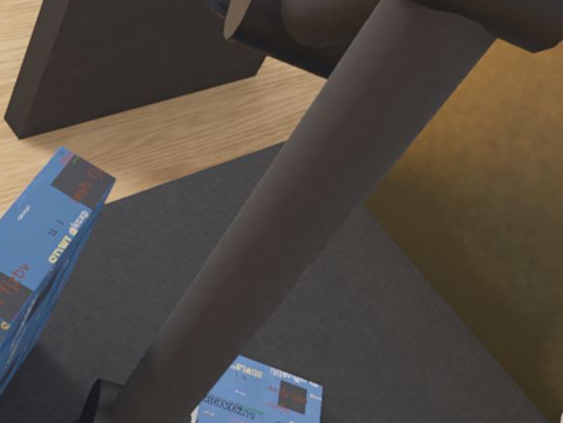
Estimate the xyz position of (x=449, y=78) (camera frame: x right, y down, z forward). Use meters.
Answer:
(0.097, -0.076, 0.529)

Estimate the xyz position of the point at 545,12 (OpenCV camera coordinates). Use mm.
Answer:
(136, -103, 476)

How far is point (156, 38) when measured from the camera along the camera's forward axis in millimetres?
2230

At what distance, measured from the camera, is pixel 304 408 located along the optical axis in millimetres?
1104

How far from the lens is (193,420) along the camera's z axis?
1.044 m

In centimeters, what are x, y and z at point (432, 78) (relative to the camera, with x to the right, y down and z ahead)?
(8.6, -7.6, 52.5)

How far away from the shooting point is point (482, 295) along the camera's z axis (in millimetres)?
1338

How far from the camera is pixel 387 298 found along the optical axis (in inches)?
52.59

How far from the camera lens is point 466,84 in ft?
4.112

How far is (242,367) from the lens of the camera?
43.34 inches

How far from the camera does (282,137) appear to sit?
2643 mm

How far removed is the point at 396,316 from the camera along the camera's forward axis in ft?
4.332
